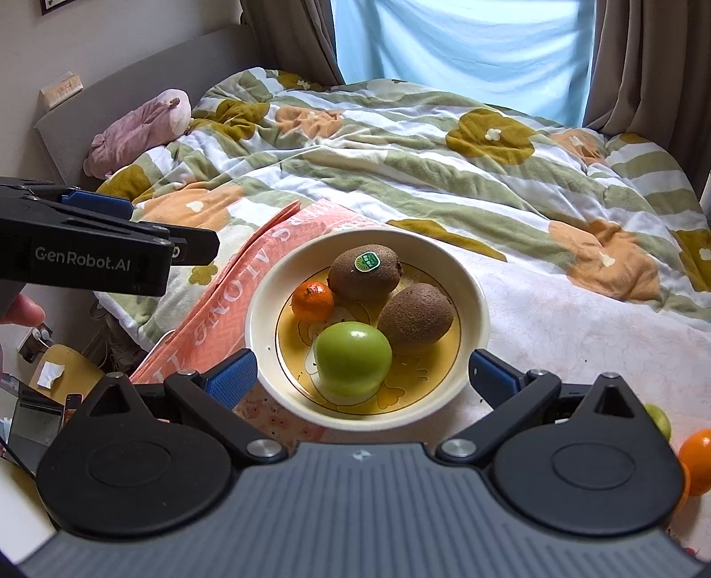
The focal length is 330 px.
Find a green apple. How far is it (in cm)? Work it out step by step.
Location: (351, 354)
Opposite edges: (316, 363), (390, 362)
Size in pixels = √((390 − 316)² + (363 − 362)²) = 74 px
Actual size ≈ 5.2 cm
Distance = focal length × actual size / size in pixels = 330 × 5.2 / 74 = 23.2 cm
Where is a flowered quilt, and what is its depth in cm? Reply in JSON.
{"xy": [586, 207], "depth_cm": 61.8}
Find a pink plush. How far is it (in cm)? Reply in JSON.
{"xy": [159, 121], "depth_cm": 80.6}
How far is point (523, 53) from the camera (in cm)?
100.7
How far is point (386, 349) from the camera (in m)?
0.226
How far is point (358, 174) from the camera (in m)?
0.802
